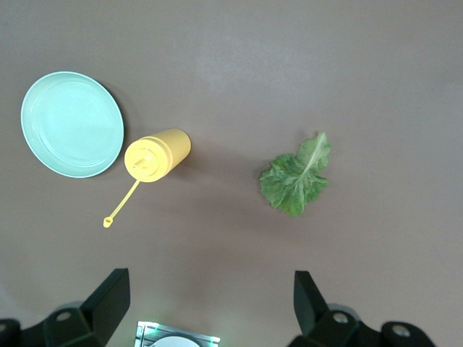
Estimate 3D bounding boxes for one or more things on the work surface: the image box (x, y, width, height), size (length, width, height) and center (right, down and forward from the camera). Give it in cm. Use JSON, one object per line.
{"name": "yellow squeeze bottle", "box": [103, 129, 88, 99], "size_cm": [14.0, 6.1, 17.9], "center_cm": [-13.7, -1.4, 46.8]}
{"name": "green lettuce leaf", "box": [259, 132, 72, 85], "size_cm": [16.0, 10.9, 1.7], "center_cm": [13.4, 0.4, 53.8]}
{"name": "light blue plate", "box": [21, 72, 103, 106], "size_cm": [19.5, 19.1, 1.8], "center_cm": [-30.6, -9.2, 54.3]}

